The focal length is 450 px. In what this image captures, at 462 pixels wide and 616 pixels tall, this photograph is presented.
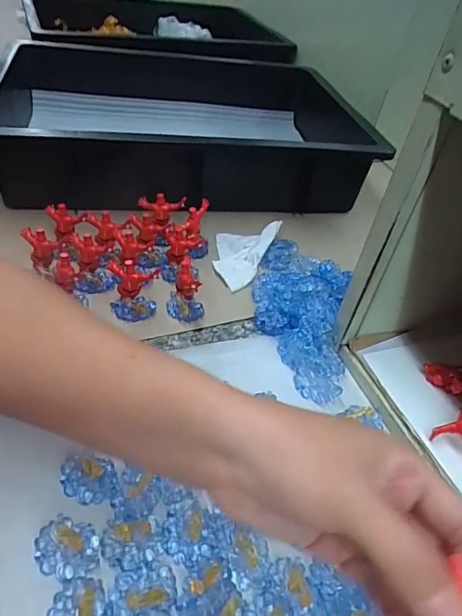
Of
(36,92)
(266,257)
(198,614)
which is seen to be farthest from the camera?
(36,92)

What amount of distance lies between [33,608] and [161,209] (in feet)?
1.12

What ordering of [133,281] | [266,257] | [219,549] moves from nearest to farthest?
[219,549]
[133,281]
[266,257]

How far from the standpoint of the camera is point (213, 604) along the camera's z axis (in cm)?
23.4

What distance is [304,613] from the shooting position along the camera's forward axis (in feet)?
0.81

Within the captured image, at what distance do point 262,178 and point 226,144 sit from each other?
66 mm

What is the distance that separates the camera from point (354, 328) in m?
0.38

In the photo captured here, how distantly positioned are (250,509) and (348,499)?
45 mm

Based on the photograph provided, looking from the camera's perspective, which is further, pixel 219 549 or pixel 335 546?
pixel 219 549

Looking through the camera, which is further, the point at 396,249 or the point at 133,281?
the point at 133,281

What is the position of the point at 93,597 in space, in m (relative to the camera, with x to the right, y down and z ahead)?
(-0.074, 0.155, 0.239)

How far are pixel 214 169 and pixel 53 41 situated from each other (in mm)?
355

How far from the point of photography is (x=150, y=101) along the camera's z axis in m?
0.68

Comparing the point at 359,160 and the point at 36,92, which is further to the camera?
the point at 36,92

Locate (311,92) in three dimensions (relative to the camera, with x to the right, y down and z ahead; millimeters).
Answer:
(127, -340, 704)

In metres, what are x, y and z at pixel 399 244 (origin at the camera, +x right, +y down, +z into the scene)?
(0.121, -0.045, 0.320)

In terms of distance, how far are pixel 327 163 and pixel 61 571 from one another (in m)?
0.44

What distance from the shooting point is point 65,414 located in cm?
22.0

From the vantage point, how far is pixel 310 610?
0.822 ft

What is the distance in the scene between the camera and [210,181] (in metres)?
0.51

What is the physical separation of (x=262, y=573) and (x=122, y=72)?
712 mm

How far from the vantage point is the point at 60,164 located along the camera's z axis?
20.09 inches

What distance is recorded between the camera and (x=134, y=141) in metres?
0.45
